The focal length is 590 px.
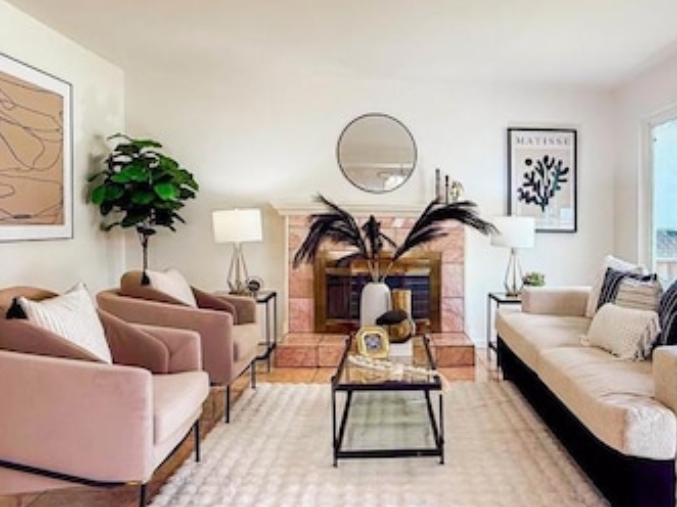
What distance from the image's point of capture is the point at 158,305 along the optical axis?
11.5 ft

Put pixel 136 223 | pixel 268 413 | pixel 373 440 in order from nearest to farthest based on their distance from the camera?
1. pixel 373 440
2. pixel 268 413
3. pixel 136 223

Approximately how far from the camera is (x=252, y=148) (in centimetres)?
554

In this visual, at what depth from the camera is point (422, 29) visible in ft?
13.0

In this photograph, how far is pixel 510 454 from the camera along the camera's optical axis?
280cm

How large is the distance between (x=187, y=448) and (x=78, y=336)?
0.92 m

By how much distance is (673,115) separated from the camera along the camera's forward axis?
4.42m

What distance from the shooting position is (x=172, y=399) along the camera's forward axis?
2.50 m

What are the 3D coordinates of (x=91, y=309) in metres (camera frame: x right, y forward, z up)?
(-1.05, 2.79, -0.25)

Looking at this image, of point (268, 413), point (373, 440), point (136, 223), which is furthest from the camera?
point (136, 223)

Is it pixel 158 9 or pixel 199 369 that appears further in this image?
pixel 158 9

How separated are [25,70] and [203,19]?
3.79 feet

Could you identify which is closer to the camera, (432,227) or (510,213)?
(432,227)

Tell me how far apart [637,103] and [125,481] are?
4814 mm

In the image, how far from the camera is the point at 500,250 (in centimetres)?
548

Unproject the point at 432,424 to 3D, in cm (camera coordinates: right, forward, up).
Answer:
(49, 300, -88)

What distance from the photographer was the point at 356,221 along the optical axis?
5254 millimetres

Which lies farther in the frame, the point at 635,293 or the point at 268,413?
the point at 268,413

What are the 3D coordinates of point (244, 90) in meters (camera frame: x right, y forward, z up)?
(-0.81, 5.53, 1.46)

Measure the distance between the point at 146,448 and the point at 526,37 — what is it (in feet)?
11.3

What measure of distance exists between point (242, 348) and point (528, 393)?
1.78m

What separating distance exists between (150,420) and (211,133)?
3757 mm

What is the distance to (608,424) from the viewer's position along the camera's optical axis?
2.02 m
